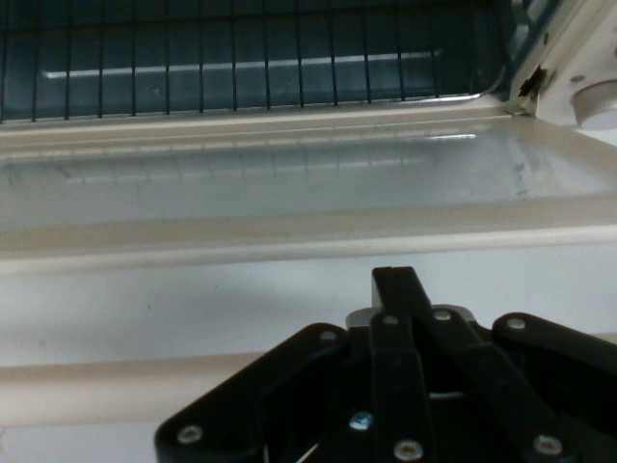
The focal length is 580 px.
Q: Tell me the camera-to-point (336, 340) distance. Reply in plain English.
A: Looking through the camera, point (336, 340) is about 138 millimeters away.
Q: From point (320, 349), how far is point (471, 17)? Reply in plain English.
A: Going straight from point (320, 349) to point (471, 17) covers 376 millimeters.
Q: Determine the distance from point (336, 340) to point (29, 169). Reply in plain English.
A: The actual distance between point (336, 340) and point (29, 169) is close to 375 millimeters.
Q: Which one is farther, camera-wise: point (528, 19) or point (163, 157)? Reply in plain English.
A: Between point (528, 19) and point (163, 157), the more distant from the lens is point (163, 157).
